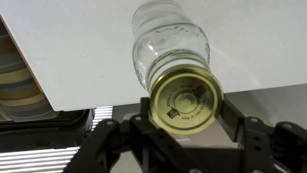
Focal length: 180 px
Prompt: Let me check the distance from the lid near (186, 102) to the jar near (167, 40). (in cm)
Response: 6.9 centimetres

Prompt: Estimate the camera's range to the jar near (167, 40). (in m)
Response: 0.184 metres

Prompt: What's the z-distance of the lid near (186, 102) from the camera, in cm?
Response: 15.7 centimetres

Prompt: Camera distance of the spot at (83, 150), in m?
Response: 0.089 metres

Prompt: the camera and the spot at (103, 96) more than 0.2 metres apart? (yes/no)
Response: yes

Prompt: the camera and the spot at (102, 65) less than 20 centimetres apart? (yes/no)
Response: no

